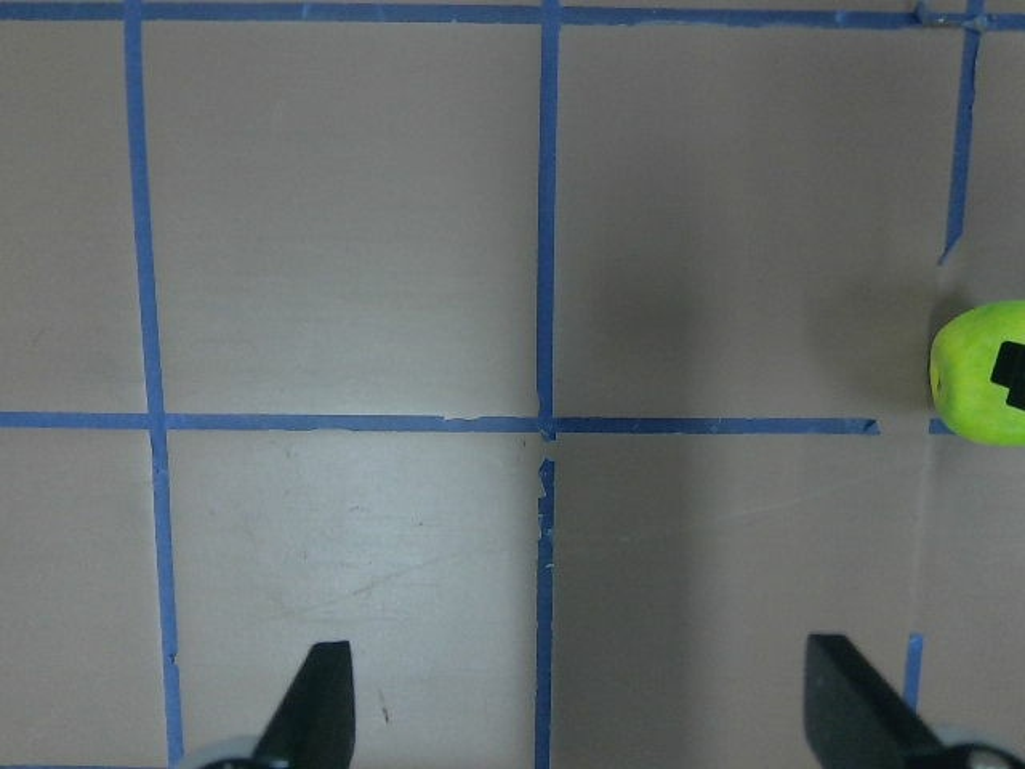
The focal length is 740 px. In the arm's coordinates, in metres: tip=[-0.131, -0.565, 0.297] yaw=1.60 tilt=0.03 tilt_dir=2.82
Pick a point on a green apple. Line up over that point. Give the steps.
Green apple: at (977, 391)
Going straight down, the gripper lands at: (536, 437)
Gap right in the picture ≈ 0.237 m
Gap up in the picture ≈ 0.028 m
Picture right, in the arm's axes = (cos(yaw), sin(yaw)) = (cos(1.60), sin(1.60)) = (-0.029, 1.000)
Picture up, in the arm's axes = (-sin(yaw), cos(yaw)) = (-1.000, -0.029)
Move = gap right × picture right + gap up × picture up = 0.237 × (-0.029, 1.000) + 0.028 × (-1.000, -0.029) = (-0.035, 0.236) m
New position = tip + move = (-0.131, -0.565) + (-0.035, 0.236) = (-0.166, -0.329) m
Length of the move = √((-0.035)² + 0.236²) = 0.239 m
Lined up already (within 0.02 m)? 0.239 ≥ 0.02, so no
